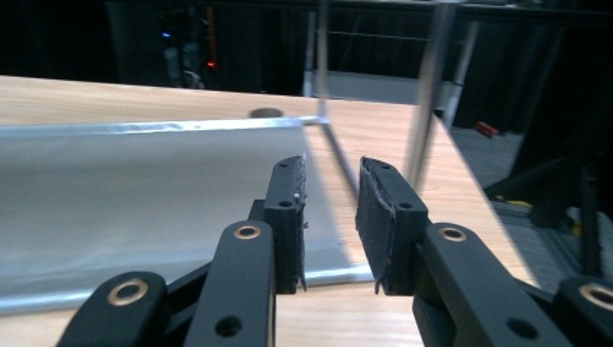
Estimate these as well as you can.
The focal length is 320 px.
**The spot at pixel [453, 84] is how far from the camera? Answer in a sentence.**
The camera sees the spot at pixel [453, 84] at a depth of 1.52 m.

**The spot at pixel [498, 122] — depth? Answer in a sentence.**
The spot at pixel [498, 122] appears at a camera distance of 1.95 m.

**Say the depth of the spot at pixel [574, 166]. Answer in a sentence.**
From the lens, the spot at pixel [574, 166] is about 1.04 m away.

